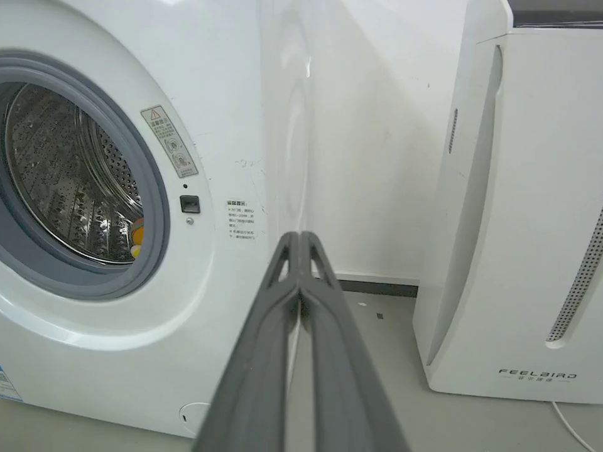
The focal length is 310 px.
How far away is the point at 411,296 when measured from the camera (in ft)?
3.18

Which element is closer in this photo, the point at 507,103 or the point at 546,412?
the point at 507,103

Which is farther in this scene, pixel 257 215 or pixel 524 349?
pixel 524 349

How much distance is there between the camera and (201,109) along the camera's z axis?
30.3cm

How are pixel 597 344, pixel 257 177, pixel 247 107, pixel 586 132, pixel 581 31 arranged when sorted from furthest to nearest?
pixel 597 344 → pixel 586 132 → pixel 581 31 → pixel 257 177 → pixel 247 107

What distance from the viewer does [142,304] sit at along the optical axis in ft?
1.49

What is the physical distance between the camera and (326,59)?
0.74 meters

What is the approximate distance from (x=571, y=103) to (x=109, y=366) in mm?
774

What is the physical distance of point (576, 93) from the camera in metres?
0.39

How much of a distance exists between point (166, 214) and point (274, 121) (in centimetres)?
18.0

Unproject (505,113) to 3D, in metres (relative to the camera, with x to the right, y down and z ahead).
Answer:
(0.272, -0.150, 0.412)

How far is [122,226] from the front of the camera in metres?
0.68

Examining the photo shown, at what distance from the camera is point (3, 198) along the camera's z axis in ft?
1.57

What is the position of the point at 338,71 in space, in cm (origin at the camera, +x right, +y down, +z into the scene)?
(9.1, -37.5, 75.0)

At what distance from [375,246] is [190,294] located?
624 mm

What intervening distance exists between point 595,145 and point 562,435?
0.56 m

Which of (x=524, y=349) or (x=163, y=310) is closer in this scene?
(x=163, y=310)

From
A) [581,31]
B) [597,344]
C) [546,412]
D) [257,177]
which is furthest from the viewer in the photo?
[546,412]

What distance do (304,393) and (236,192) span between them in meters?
0.50

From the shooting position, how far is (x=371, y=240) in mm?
921

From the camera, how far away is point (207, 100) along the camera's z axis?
299 millimetres

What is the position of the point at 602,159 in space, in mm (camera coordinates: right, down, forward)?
(407, -91, 413)

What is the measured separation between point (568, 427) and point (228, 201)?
79.0 cm
